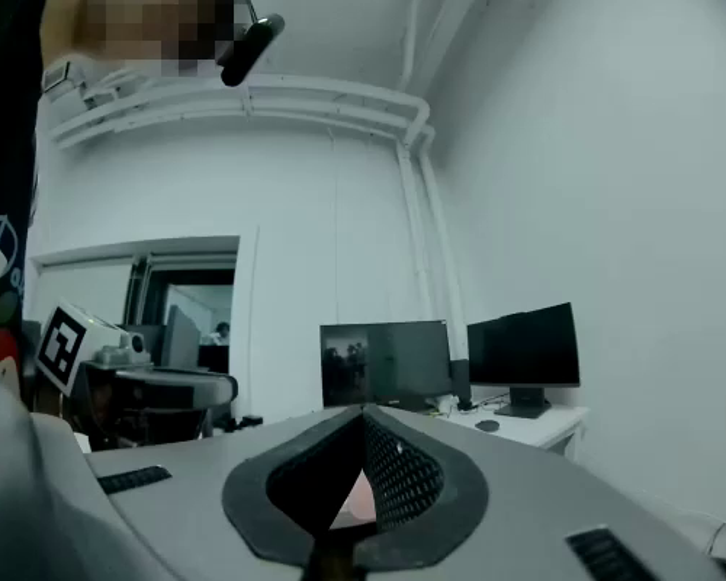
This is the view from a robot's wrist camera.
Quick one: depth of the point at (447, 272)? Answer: 54.9 in
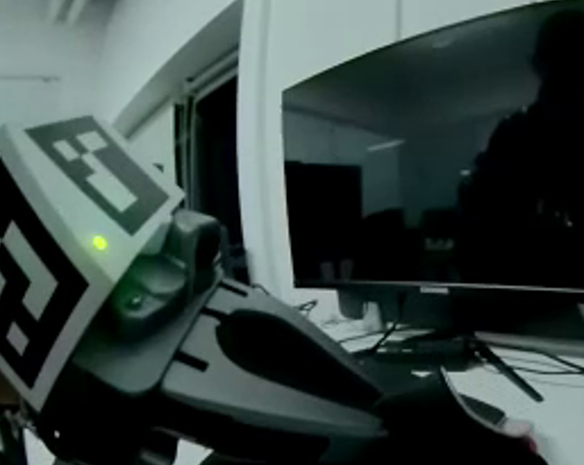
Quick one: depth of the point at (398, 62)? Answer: 18.6 in
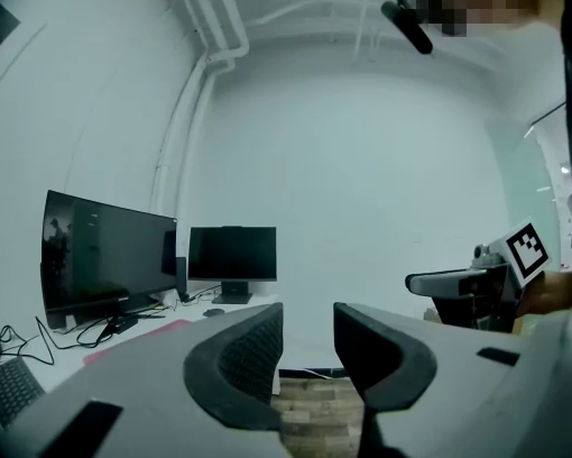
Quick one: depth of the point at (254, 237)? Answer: 39.9 in
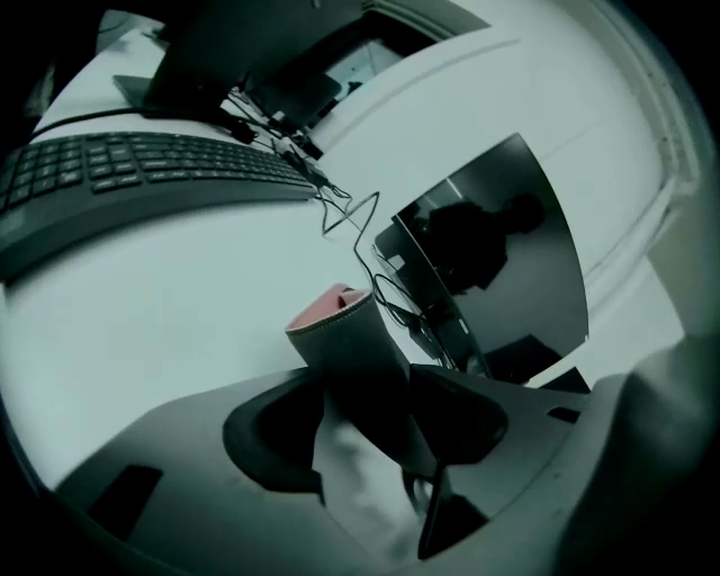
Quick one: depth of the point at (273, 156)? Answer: 10.1 in
